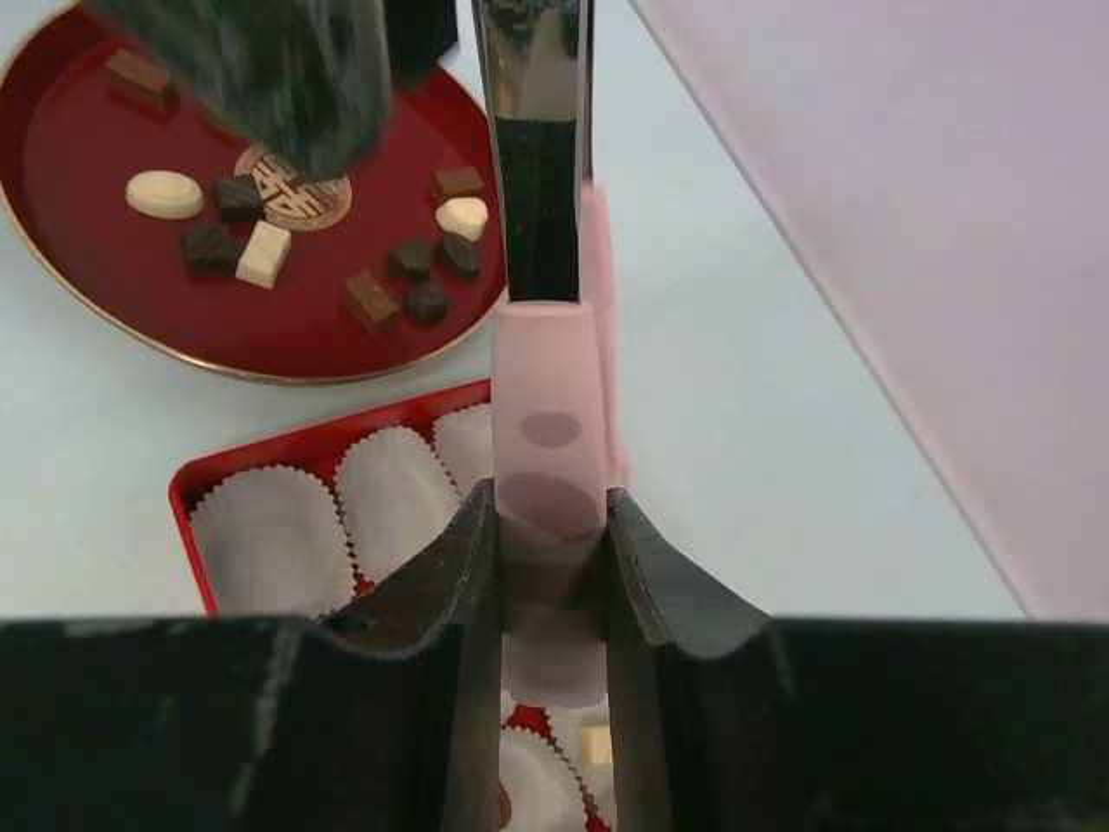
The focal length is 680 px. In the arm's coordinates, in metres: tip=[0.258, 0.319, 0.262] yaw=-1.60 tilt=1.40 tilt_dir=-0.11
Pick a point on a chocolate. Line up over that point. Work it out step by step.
Chocolate: pixel (375, 311)
Spot straight below the gripper: (370, 659)
Error right in the image ≈ -0.027 m
Error up in the image ≈ 0.193 m
Image right, in the arm's axes = (cos(yaw), sin(yaw)) = (cos(-1.60), sin(-1.60)) = (-0.029, -1.000)
Image up, in the arm's axes = (-sin(yaw), cos(yaw)) = (1.000, -0.029)
Move = error right × image right + error up × image up = -0.027 × (-0.029, -1.000) + 0.193 × (1.000, -0.029) = (0.194, 0.021) m
Target = tip + move = (0.258, 0.319) + (0.194, 0.021) = (0.452, 0.340) m
Distance to move = √(0.194² + 0.021²) = 0.195 m
Lined up to begin with (within 0.02 m)? 0.195 ≥ 0.02, so no
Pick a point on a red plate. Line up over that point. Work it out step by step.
Red plate: pixel (75, 143)
Spot straight below the gripper: (370, 659)
Error right in the image ≈ -0.206 m
Error up in the image ≈ 0.267 m
Image right, in the arm's axes = (cos(yaw), sin(yaw)) = (cos(-1.60), sin(-1.60)) = (-0.029, -1.000)
Image up, in the arm's axes = (-sin(yaw), cos(yaw)) = (1.000, -0.029)
Move = error right × image right + error up × image up = -0.206 × (-0.029, -1.000) + 0.267 × (1.000, -0.029) = (0.273, 0.198) m
Target = tip + move = (0.258, 0.319) + (0.273, 0.198) = (0.531, 0.517) m
Distance to move = √(0.273² + 0.198²) = 0.337 m
Lined up to begin with (within 0.02 m)? 0.337 ≥ 0.02, so no
